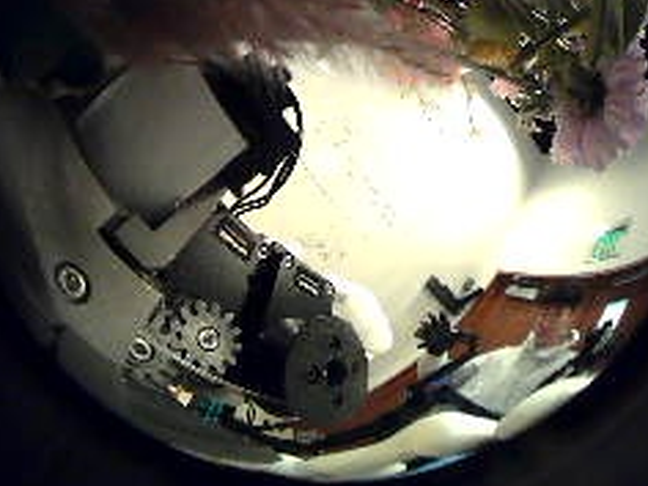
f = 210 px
Query: Estimate how far the surface at [339, 207] lies from the surface at [429, 237] in the physical scene. Roughly is fine. Don't use digits.
Result: sixty-nine centimetres
Query: Depth of the surface at [374, 278] from the viewer? Roughly is fine. Don't use digits.
Result: one hundred fifty-one centimetres
Query: Estimate depth: the surface at [498, 199]. Roughly is fine. Don't use digits.
Result: one hundred fifty-four centimetres
